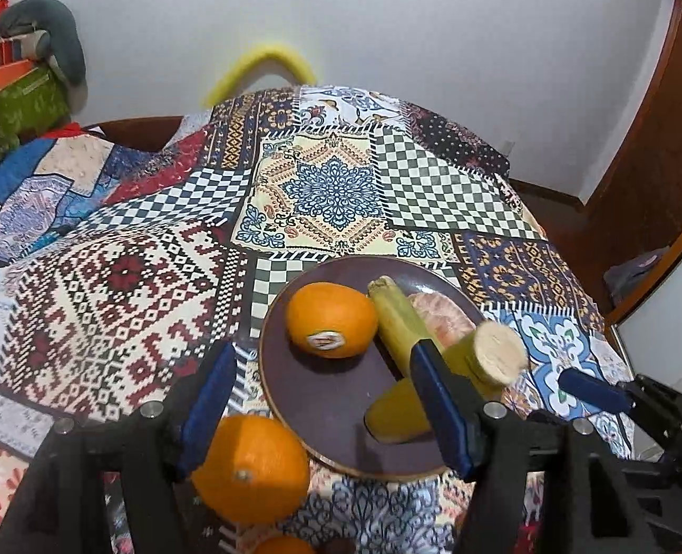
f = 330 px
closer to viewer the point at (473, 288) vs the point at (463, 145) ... the point at (473, 288)
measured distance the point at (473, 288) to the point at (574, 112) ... 1830mm
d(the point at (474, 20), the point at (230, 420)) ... 1562mm
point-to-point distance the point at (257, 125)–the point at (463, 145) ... 377mm
